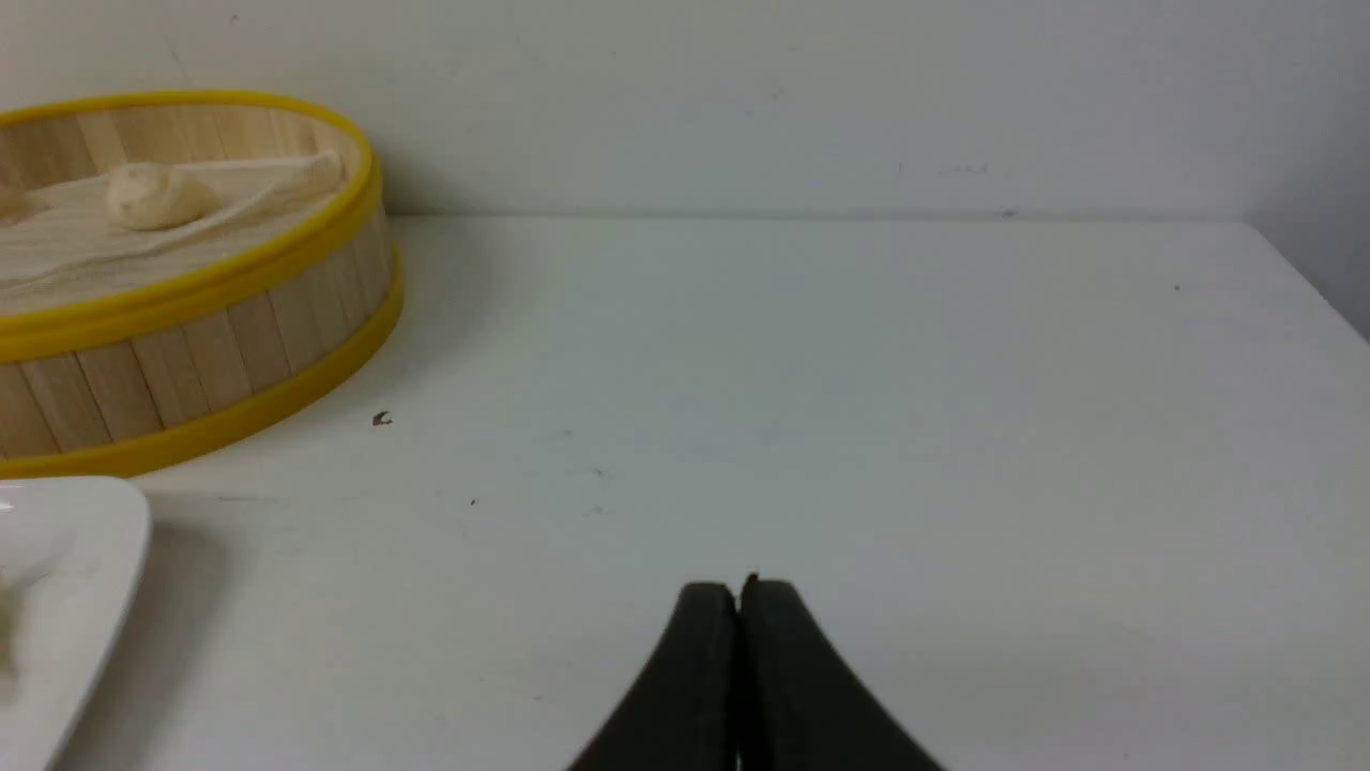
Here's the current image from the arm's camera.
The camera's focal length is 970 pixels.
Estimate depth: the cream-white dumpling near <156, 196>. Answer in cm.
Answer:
50.1 cm
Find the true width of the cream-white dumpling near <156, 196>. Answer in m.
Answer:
0.034 m
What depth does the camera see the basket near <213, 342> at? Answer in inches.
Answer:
15.1 in
